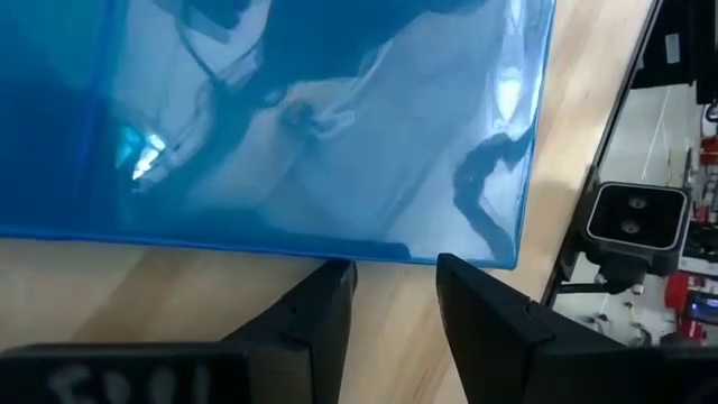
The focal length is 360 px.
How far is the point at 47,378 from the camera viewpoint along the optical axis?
36 millimetres

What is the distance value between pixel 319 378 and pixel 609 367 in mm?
45

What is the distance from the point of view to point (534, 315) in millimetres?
68

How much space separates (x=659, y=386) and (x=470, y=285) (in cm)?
4.6

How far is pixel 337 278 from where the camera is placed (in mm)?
86

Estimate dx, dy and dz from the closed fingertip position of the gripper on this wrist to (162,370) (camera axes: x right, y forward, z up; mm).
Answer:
(-30, -74, 3)

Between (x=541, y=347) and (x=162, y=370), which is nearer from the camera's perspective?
(x=162, y=370)

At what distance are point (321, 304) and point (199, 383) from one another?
0.04 m

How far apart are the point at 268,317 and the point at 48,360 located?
3.5cm

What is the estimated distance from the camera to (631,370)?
0.04 meters

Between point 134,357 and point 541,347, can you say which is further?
point 541,347

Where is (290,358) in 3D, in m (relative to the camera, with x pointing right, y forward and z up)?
(-0.010, 0.048, -0.020)

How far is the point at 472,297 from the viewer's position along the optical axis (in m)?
0.08

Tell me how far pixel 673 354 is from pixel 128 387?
5.4 cm

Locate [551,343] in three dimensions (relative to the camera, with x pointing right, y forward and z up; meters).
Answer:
(0.030, 0.058, -0.022)

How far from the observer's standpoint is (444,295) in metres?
0.10

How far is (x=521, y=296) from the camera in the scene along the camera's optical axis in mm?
77

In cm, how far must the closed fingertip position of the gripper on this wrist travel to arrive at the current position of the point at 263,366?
7.4

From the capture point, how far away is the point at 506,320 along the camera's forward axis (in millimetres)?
66

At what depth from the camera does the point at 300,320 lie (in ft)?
0.21

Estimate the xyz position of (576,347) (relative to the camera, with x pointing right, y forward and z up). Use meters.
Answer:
(0.033, 0.056, -0.022)

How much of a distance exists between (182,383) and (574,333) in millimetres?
60
